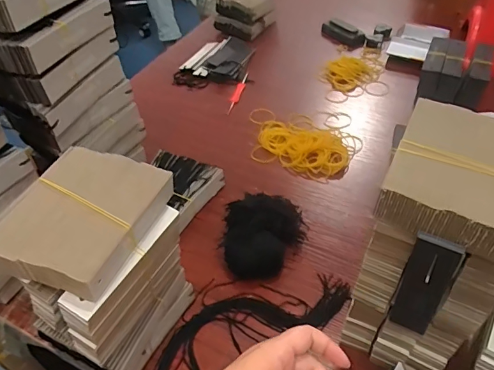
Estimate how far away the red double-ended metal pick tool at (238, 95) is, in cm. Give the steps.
Edge pixels: (248, 72), (227, 113)
Actual span parallel to the image plane ≈ 9.2 cm
Apparent span = sqrt((248 - 227)^2 + (113 - 72)^2) = 46 px
Focal length ≈ 420 px
Depth = focal length * actual span / apparent span = 420 * 9.2 / 46 = 84.0 cm
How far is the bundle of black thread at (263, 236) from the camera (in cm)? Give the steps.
Edge pixels: (262, 192), (262, 280)
Actual span parallel to the image plane ≈ 11.5 cm
Apparent span = 280 - 192 = 88 px
Depth = focal length * actual span / apparent span = 420 * 11.5 / 88 = 54.9 cm
